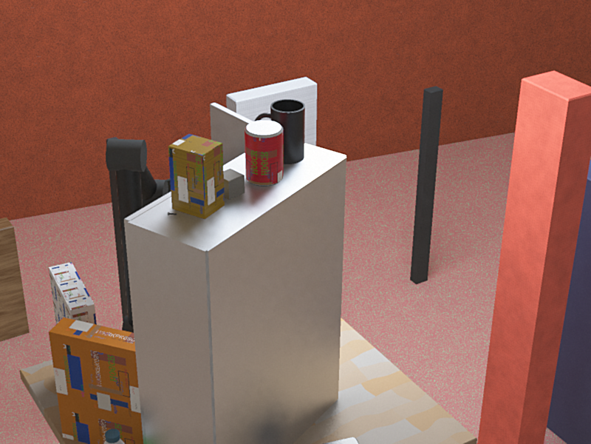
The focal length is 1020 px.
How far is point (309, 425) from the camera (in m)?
2.326
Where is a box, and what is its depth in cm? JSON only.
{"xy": [196, 175], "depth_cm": 183.6}
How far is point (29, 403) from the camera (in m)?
3.739
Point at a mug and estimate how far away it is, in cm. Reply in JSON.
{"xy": [291, 126], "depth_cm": 203.4}
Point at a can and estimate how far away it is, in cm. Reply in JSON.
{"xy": [264, 153], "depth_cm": 194.9}
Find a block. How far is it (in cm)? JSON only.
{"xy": [233, 183], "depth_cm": 193.1}
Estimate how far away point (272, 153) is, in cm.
195.5
